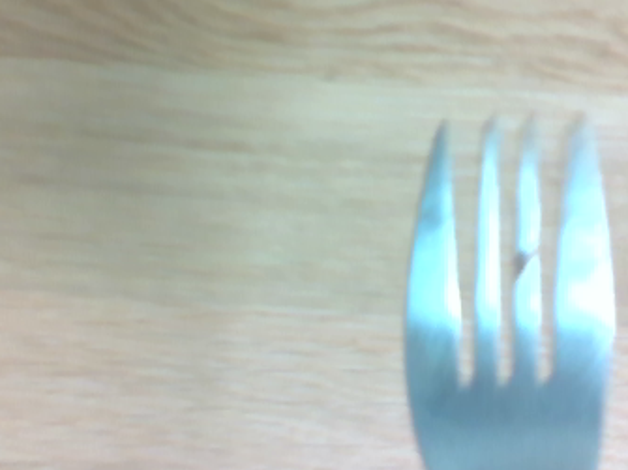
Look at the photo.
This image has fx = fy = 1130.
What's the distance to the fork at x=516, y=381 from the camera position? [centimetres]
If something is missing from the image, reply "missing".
25.3 cm.
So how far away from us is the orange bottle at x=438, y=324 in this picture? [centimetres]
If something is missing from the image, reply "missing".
missing
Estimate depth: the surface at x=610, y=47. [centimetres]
25.5 cm.
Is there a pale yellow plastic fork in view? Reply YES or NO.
NO.
